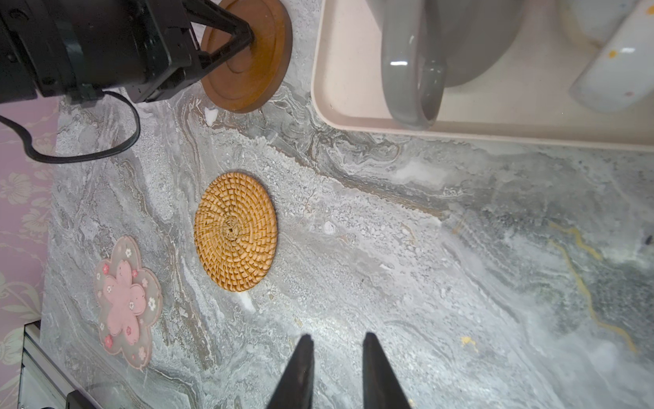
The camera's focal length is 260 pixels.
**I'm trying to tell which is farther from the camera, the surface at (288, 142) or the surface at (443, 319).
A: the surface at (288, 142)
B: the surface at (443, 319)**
A

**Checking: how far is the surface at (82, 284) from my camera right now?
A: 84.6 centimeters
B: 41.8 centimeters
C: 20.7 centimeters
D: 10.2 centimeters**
B

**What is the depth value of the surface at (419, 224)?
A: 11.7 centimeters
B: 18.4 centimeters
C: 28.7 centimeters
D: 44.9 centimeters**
B

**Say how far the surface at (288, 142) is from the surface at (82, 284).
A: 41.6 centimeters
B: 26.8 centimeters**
A

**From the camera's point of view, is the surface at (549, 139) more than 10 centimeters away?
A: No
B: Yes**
B

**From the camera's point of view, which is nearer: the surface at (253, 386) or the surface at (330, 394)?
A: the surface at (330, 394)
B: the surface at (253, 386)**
A

